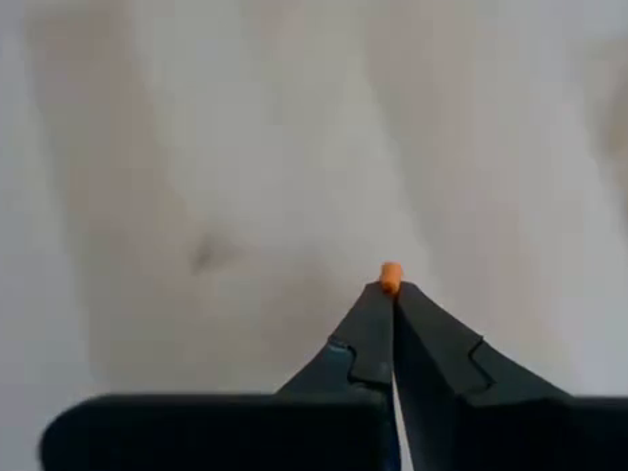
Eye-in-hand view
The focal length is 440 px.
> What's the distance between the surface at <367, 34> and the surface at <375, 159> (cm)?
About 6.1 centimetres apart.
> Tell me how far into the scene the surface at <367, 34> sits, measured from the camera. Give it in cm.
The camera is 20.5 centimetres from the surface at <367, 34>.
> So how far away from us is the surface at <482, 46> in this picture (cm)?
Somewhere near 20.4 centimetres.
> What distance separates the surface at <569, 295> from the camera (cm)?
The surface at <569, 295> sits about 18.5 centimetres away.
